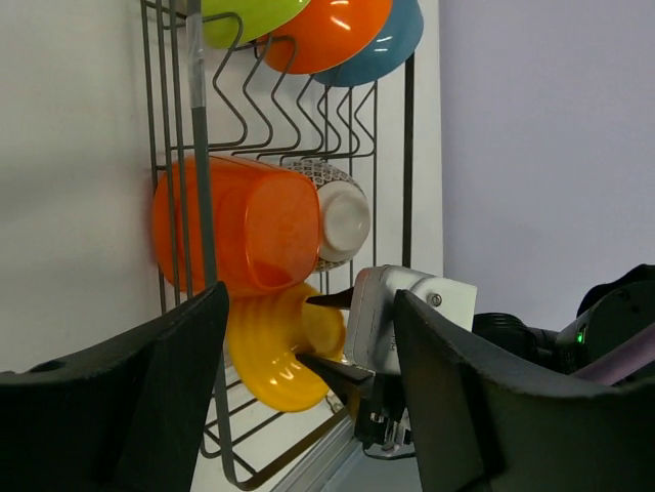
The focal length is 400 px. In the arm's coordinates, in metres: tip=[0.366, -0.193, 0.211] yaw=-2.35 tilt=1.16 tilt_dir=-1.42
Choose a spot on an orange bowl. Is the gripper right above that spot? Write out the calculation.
Orange bowl: pixel (331, 31)
Spot straight below the gripper: (81, 262)
Gap right in the image ≈ 0.121 m
Gap up in the image ≈ 0.166 m
Image right, in the arm's axes = (cos(yaw), sin(yaw)) = (cos(-2.35), sin(-2.35)) = (-0.703, -0.711)
Image up, in the arm's axes = (-sin(yaw), cos(yaw)) = (0.711, -0.703)
Move = gap right · image right + gap up · image up = 0.121 · (-0.703, -0.711) + 0.166 · (0.711, -0.703) = (0.033, -0.203) m
New position = tip + move = (0.366, -0.193) + (0.033, -0.203) = (0.399, -0.396) m
Length of the move = √(0.033² + (-0.203)²) = 0.206 m
Lined up (within 0.02 m)? 0.206 ≥ 0.02, so no
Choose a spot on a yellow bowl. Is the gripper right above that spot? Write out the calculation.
Yellow bowl: pixel (276, 327)
Spot straight below the gripper: (81, 262)
Gap right in the image ≈ 0.106 m
Gap up in the image ≈ -0.051 m
Image right, in the arm's axes = (cos(yaw), sin(yaw)) = (cos(-2.35), sin(-2.35)) = (-0.703, -0.711)
Image up, in the arm's axes = (-sin(yaw), cos(yaw)) = (0.711, -0.703)
Move = gap right · image right + gap up · image up = 0.106 · (-0.703, -0.711) + (-0.051) · (0.711, -0.703) = (-0.111, -0.040) m
New position = tip + move = (0.366, -0.193) + (-0.111, -0.040) = (0.255, -0.233) m
Length of the move = √((-0.111)² + (-0.040)²) = 0.118 m
Lined up (within 0.02 m)? 0.118 ≥ 0.02, so no
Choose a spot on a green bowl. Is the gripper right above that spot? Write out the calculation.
Green bowl: pixel (262, 15)
Spot straight below the gripper: (81, 262)
Gap right in the image ≈ 0.067 m
Gap up in the image ≈ 0.159 m
Image right, in the arm's axes = (cos(yaw), sin(yaw)) = (cos(-2.35), sin(-2.35)) = (-0.703, -0.711)
Image up, in the arm's axes = (-sin(yaw), cos(yaw)) = (0.711, -0.703)
Move = gap right · image right + gap up · image up = 0.067 · (-0.703, -0.711) + 0.159 · (0.711, -0.703) = (0.066, -0.159) m
New position = tip + move = (0.366, -0.193) + (0.066, -0.159) = (0.432, -0.352) m
Length of the move = √(0.066² + (-0.159)²) = 0.172 m
Lined up (within 0.02 m)? 0.172 ≥ 0.02, so no
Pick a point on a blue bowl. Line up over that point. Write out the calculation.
Blue bowl: pixel (394, 45)
Spot straight below the gripper: (81, 262)
Gap right in the image ≈ 0.196 m
Gap up in the image ≈ 0.181 m
Image right, in the arm's axes = (cos(yaw), sin(yaw)) = (cos(-2.35), sin(-2.35)) = (-0.703, -0.711)
Image up, in the arm's axes = (-sin(yaw), cos(yaw)) = (0.711, -0.703)
Move = gap right · image right + gap up · image up = 0.196 · (-0.703, -0.711) + 0.181 · (0.711, -0.703) = (-0.009, -0.267) m
New position = tip + move = (0.366, -0.193) + (-0.009, -0.267) = (0.357, -0.460) m
Length of the move = √((-0.009)² + (-0.267)²) = 0.267 m
Already lined up (within 0.02 m)? 0.267 ≥ 0.02, so no
